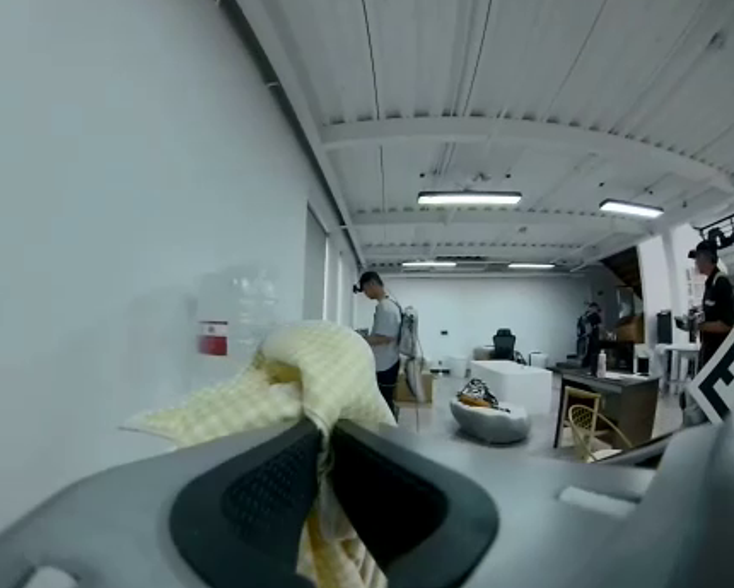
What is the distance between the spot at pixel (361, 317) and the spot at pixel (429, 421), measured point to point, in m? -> 2.57
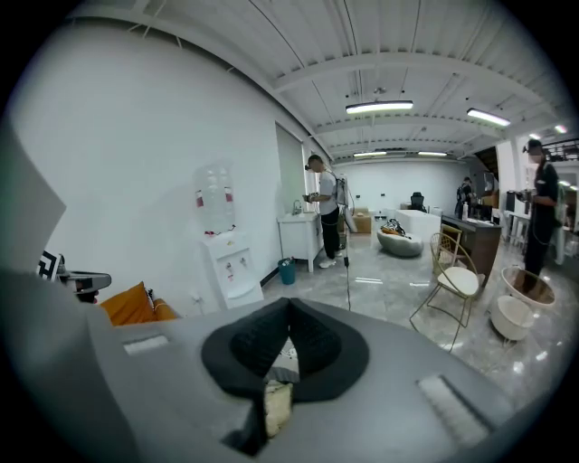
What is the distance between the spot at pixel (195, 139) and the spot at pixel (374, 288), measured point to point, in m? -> 2.27
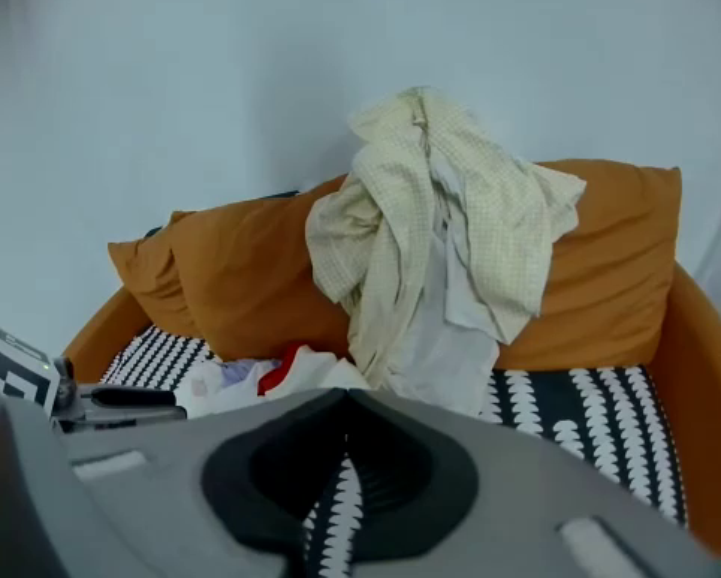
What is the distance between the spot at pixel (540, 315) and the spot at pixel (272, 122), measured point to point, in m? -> 0.59
